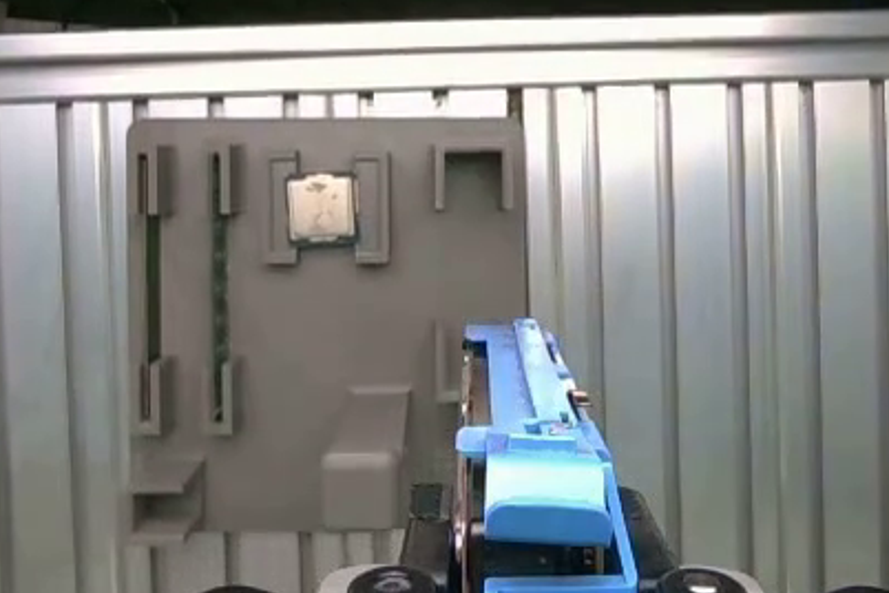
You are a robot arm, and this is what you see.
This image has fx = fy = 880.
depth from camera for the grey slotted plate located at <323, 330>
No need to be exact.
Approximately 46 cm.

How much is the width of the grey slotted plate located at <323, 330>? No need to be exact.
My estimate is 19 cm.

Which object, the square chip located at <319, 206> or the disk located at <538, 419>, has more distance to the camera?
The square chip, I'd say.

